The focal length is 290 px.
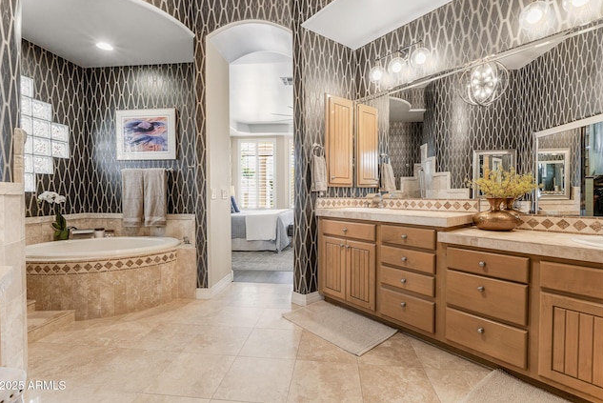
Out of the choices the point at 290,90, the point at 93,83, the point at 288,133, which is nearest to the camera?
the point at 93,83

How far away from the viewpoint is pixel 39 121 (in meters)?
3.19

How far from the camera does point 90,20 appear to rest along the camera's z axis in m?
2.70

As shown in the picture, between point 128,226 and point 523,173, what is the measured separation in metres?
4.00

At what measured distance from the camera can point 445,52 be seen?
2.54 m

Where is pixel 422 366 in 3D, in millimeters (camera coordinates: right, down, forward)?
(768, 1045, 1828)

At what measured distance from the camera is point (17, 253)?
5.11 feet

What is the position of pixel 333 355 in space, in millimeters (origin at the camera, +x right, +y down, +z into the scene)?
(220, 1045, 1953)

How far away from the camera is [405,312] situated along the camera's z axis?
2144 mm

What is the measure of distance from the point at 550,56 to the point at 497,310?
171 centimetres

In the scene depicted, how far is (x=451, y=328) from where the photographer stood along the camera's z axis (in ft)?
6.12

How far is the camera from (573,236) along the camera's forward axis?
1.71 metres

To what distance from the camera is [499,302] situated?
1641 millimetres

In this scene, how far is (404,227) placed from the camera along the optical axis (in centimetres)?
215

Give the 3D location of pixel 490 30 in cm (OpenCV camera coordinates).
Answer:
(147, -134, 224)

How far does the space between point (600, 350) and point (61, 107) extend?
5.06 metres

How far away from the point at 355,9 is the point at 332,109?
2.93 feet

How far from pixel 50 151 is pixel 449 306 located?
14.1 ft

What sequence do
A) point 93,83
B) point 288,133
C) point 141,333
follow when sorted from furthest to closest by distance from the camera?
1. point 288,133
2. point 93,83
3. point 141,333

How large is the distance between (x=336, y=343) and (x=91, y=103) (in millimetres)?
4074

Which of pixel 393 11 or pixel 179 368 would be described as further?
pixel 393 11
